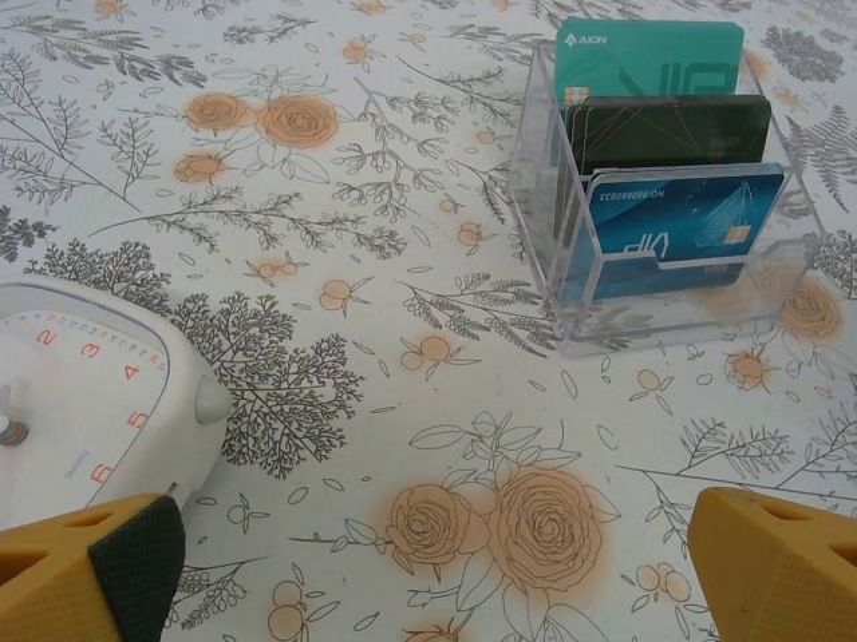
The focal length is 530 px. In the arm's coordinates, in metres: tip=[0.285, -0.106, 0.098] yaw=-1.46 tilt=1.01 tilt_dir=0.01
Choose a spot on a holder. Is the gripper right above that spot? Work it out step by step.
Holder: at (572, 268)
Going straight down, the gripper lands at: (391, 577)
Error right in the image: about 0.065 m
Error up in the image: about 0.106 m
Image right, in the arm's axes = (cos(yaw), sin(yaw)) = (cos(-1.46), sin(-1.46)) = (0.111, -0.994)
Image up, in the arm's axes = (-sin(yaw), cos(yaw)) = (0.994, 0.111)
Move = error right * image right + error up * image up = 0.065 * (0.111, -0.994) + 0.106 * (0.994, 0.111) = (0.113, -0.053) m
Goal = tip + move = (0.285, -0.106) + (0.113, -0.053) = (0.398, -0.159) m
Length of the move = sqrt(0.113^2 + (-0.053)^2) = 0.125 m
Lined up (within 0.02 m)? 0.125 >= 0.02, so no
